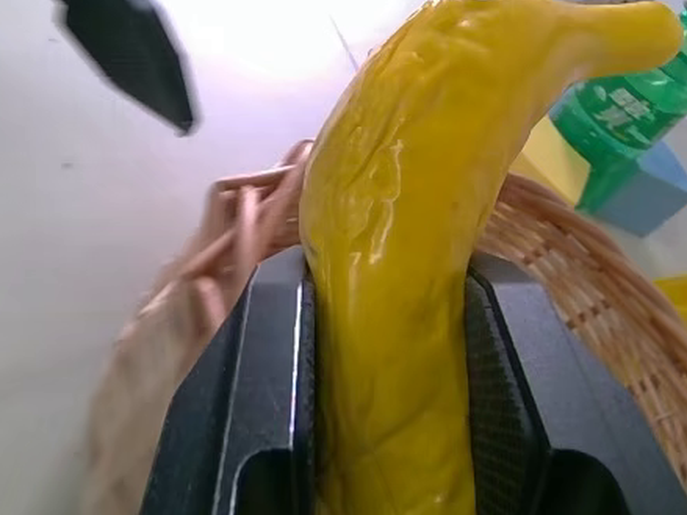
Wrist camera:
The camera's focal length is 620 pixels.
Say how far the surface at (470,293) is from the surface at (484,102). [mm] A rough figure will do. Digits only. 27
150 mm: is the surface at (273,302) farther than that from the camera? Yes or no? no
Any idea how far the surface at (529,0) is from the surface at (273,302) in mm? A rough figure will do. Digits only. 60
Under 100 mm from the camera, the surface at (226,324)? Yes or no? yes
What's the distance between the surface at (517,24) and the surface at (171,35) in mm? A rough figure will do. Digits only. 109
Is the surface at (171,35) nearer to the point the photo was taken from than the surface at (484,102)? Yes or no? no
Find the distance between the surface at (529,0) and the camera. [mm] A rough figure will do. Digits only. 92
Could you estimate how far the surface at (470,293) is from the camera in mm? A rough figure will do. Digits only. 81
